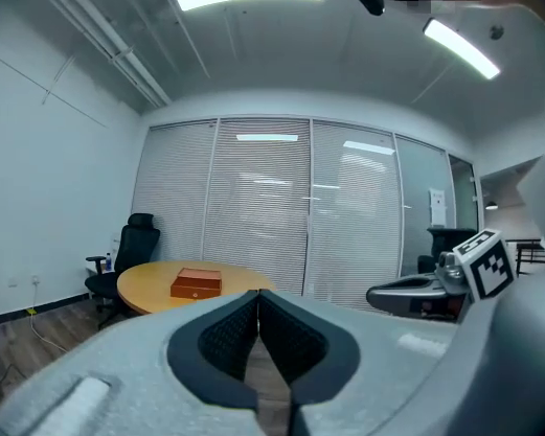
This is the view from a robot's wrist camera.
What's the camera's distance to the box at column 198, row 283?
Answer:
Roughly 0.796 meters.
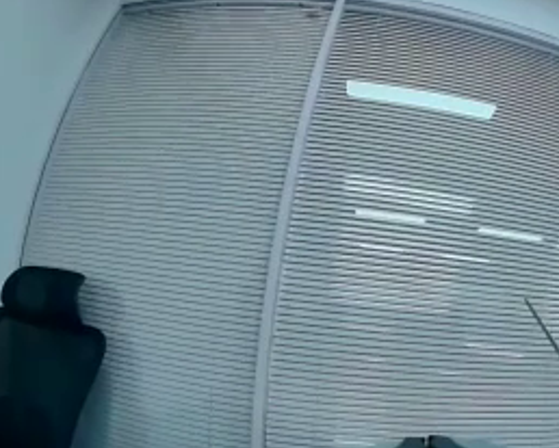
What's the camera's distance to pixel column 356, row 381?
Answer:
Roughly 0.908 meters.
